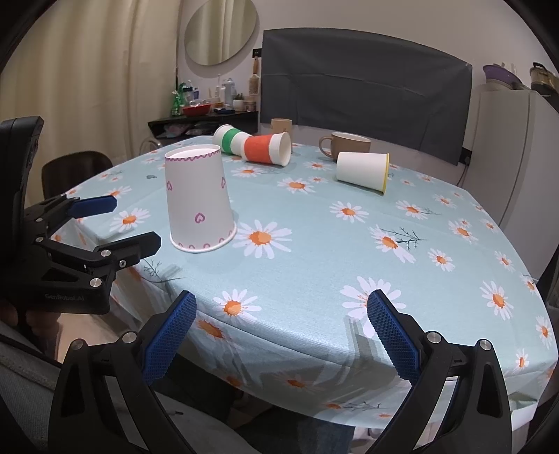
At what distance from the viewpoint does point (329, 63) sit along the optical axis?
829 millimetres

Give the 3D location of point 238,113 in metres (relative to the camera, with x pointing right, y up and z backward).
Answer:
(-0.218, 0.641, -1.015)

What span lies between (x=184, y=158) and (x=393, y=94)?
1.10 m

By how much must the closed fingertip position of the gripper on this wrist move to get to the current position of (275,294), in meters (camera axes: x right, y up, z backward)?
(-0.004, -0.012, -0.035)

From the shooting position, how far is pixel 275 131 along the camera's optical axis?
0.49 meters

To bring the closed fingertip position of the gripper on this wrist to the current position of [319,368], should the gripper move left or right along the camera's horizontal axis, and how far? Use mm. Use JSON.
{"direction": "right", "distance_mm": 32}

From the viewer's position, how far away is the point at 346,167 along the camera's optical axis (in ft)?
1.14

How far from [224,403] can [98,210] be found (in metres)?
0.36

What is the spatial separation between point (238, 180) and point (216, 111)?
996 mm

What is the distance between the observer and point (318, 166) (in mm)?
455

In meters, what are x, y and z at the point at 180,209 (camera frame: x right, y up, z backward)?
(-0.089, 0.021, -0.179)

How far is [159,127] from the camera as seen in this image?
45.38 inches

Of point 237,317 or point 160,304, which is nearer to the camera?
point 237,317

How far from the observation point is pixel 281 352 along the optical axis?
0.15 meters

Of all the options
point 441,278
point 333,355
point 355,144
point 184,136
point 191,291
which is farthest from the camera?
point 184,136

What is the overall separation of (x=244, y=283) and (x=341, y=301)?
0.08m

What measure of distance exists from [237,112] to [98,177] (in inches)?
33.94

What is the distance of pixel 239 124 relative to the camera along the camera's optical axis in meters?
1.03

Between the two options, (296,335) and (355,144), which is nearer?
(296,335)

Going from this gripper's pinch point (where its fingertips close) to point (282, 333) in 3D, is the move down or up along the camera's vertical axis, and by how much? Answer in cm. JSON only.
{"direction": "down", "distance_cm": 3.4}

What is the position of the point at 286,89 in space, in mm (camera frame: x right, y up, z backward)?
(42, 789, -1000)

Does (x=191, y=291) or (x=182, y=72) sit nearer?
(x=191, y=291)

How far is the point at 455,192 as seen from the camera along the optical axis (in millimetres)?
437

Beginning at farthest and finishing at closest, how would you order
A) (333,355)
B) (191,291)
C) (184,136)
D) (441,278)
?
(184,136)
(441,278)
(191,291)
(333,355)

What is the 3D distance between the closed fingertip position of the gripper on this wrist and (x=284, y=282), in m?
0.05

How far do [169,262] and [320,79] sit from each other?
1.14m

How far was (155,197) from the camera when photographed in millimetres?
296
